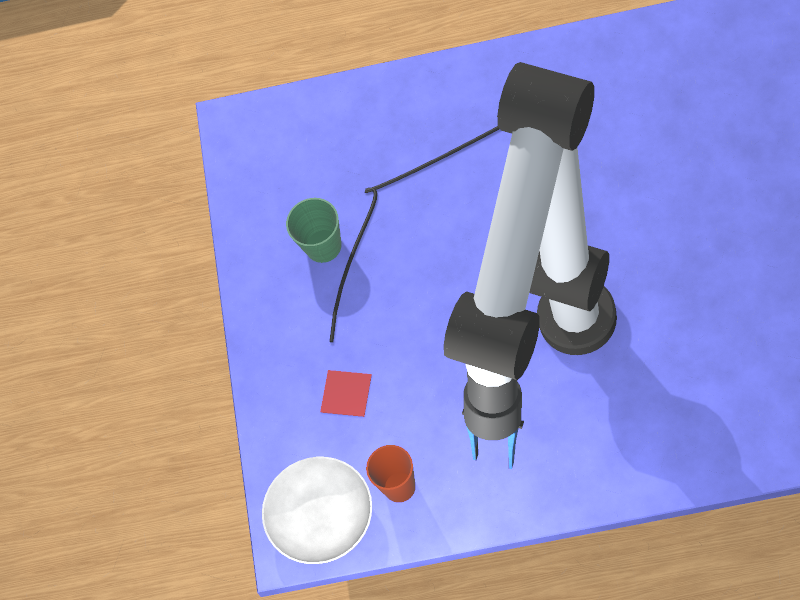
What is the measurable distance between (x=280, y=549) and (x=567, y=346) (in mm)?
539

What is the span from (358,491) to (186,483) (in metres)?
0.896

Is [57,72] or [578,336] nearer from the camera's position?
[578,336]

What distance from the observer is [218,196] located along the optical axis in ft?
12.144

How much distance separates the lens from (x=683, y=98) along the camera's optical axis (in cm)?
363.4

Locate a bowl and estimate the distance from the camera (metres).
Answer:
(317, 510), 3.453 metres

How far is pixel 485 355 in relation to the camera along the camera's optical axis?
2.962 meters

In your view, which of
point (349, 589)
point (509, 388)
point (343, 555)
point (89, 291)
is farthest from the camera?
point (89, 291)

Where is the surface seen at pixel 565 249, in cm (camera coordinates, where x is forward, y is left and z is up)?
(321.3, -23.7, 7.2)

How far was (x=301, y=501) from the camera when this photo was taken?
11.360ft

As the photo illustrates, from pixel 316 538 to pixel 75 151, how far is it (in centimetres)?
143.8

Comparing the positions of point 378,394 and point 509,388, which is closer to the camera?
point 509,388

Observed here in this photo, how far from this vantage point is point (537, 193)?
9.628 feet

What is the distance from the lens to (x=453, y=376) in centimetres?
350.8

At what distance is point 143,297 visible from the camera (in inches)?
174.56

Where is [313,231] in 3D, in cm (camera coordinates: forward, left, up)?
(363.7, 14.0, 11.1)

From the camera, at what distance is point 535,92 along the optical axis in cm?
290.8

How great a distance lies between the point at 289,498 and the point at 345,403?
17.7 centimetres
